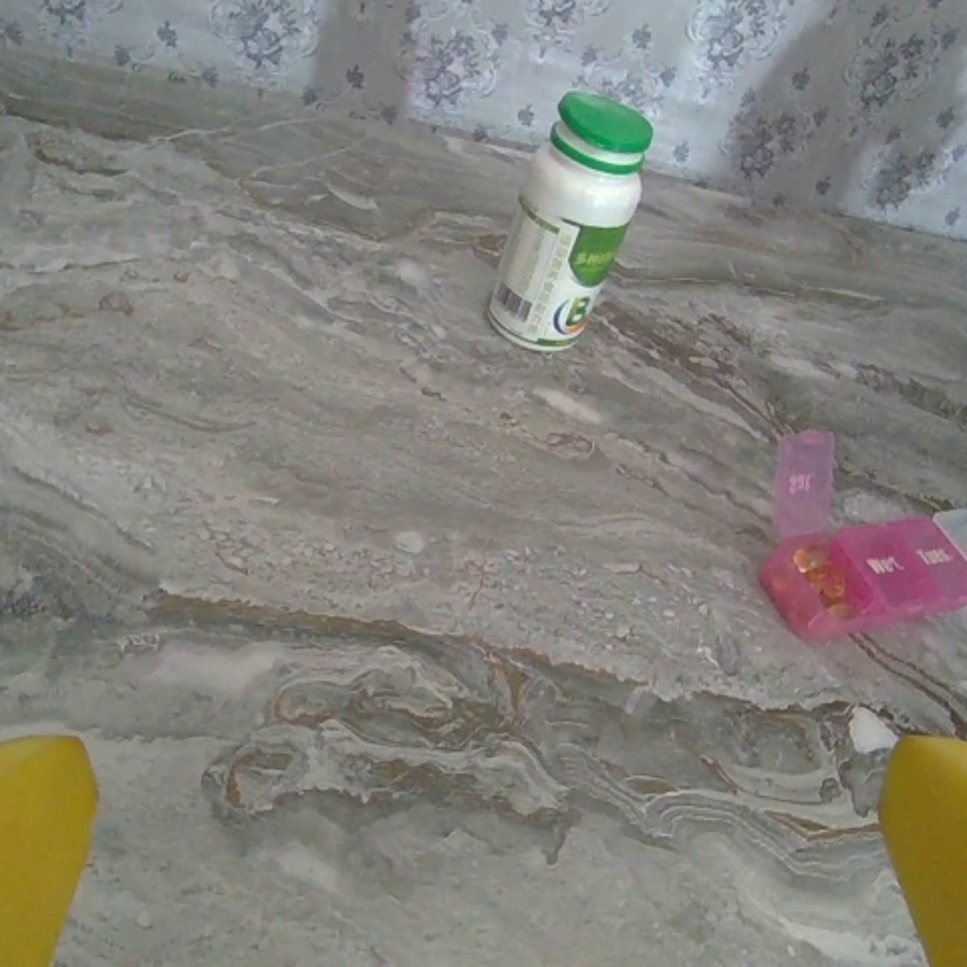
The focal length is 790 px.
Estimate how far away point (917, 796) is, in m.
0.09
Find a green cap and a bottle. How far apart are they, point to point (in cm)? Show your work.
Green cap: pixel (611, 125), depth ≈ 31.6 cm
Bottle: pixel (579, 196), depth ≈ 32.4 cm
Difference in the image plane ≈ 2.8 cm
Depth difference = 32.4 - 31.6 = 0.8 cm
Straight-line distance = √(difference in the image plane² + depth difference²) = √(2.8² + 0.8²) = 2.9 cm
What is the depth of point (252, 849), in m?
0.21
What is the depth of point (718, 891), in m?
0.23
